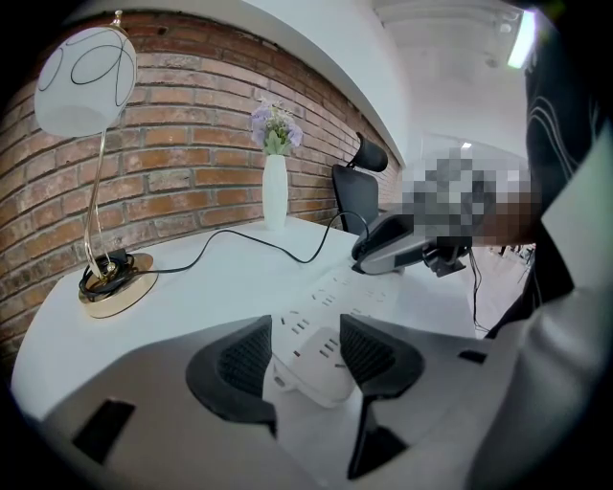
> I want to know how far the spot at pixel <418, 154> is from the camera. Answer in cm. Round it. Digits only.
189
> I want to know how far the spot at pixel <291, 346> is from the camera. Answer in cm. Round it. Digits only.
9
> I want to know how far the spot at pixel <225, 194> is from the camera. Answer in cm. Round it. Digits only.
40
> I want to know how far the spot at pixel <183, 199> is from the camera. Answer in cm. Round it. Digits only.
31
